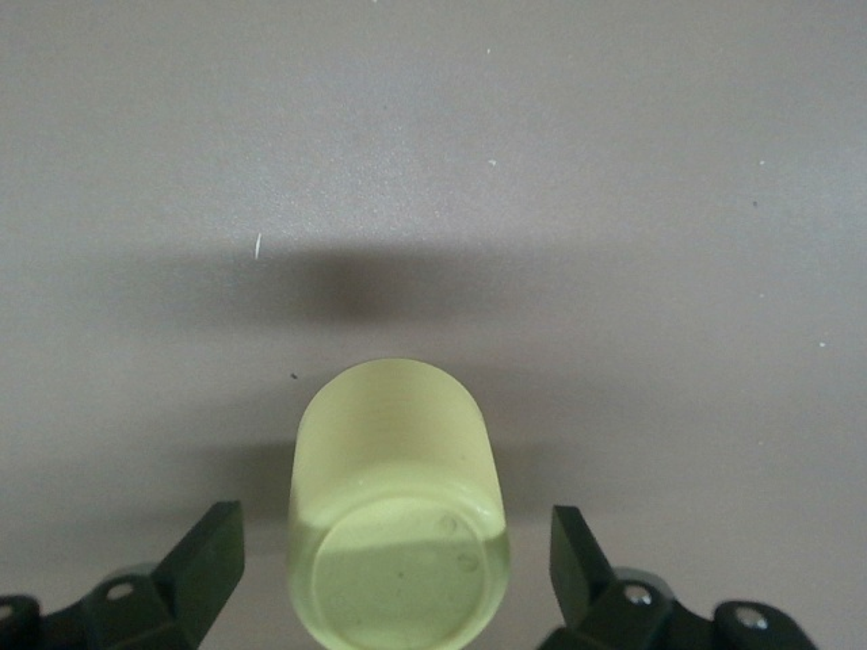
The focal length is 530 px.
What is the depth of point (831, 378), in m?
0.227
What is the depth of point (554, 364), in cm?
21.3
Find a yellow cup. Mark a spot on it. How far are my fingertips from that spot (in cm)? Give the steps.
Where the fingertips would meet: at (402, 517), depth ~ 16.4 cm
Yellow cup: at (401, 523), depth ~ 12.4 cm
Forward = object depth - fingertip depth = 12.4 - 16.4 = -4.0 cm
Right of the fingertips ~ 0.2 cm
Down from the fingertips ~ -1.3 cm
Distance = sqrt(forward**2 + right**2 + down**2) = sqrt((-4.0)**2 + 0.2**2 + (-1.3)**2) = 4.2 cm
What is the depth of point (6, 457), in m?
0.195
